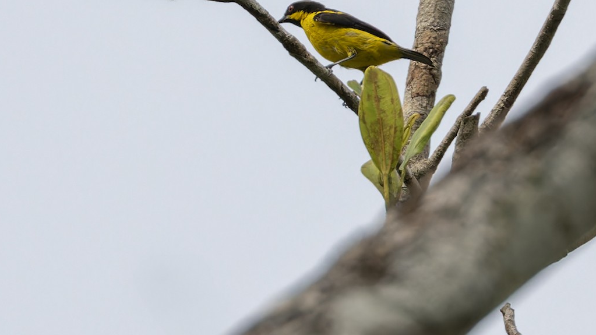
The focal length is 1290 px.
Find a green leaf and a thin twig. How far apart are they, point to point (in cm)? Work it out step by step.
Green leaf: at (382, 127), depth ≈ 81.8 cm
Thin twig: at (446, 141), depth ≈ 85.4 cm
Difference across the image ≈ 4.7 cm
Depth difference = 85.4 − 81.8 = 3.6 cm
Total distance = √(difference across the image² + depth difference²) = √(4.7² + 3.6²) = 5.9 cm
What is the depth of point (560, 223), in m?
0.577
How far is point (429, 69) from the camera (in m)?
0.970
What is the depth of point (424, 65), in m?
0.974
